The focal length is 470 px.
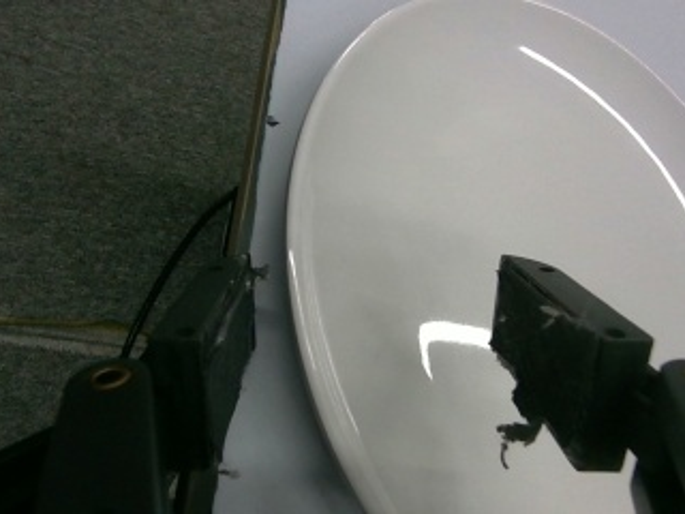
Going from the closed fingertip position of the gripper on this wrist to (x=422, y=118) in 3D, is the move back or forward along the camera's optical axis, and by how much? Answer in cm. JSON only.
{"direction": "forward", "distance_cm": 3.7}

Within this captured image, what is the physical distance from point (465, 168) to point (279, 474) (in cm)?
10.7

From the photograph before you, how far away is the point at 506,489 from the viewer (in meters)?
0.12

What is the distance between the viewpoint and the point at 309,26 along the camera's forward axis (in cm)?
14.2

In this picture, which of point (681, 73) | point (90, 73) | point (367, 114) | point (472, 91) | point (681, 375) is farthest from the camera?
point (90, 73)

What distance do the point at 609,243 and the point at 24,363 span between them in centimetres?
65.9

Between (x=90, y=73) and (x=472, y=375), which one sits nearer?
(x=472, y=375)

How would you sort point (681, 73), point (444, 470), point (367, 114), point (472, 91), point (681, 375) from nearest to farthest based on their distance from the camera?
1. point (681, 375)
2. point (444, 470)
3. point (367, 114)
4. point (472, 91)
5. point (681, 73)

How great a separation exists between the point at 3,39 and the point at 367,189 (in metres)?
0.82

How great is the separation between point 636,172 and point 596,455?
15.8 cm

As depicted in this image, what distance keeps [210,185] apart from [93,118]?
0.19 metres

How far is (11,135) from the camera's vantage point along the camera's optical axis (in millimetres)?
642

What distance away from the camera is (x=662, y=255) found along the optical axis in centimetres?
18.3

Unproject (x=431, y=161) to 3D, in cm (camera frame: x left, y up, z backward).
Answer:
(-2.8, 3.0, -14.7)

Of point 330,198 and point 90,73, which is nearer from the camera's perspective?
point 330,198

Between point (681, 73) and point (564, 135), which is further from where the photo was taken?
point (681, 73)

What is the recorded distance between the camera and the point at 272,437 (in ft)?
0.35

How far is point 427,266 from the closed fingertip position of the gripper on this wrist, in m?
0.03

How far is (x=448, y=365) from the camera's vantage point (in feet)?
0.42

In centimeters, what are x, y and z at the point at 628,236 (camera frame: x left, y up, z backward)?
(-11.0, 0.8, -17.9)

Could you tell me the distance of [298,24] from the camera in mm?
141

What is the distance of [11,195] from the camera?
62.2 centimetres

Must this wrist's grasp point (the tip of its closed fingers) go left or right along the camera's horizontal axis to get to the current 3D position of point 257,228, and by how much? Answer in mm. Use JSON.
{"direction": "left", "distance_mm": 30}

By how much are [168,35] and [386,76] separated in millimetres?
750

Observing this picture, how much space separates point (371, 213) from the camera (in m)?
0.13

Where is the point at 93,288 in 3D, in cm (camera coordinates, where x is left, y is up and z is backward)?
(34.0, -4.2, -62.8)

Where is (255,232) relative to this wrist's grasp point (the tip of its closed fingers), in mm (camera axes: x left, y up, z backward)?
(30, 14, -3)
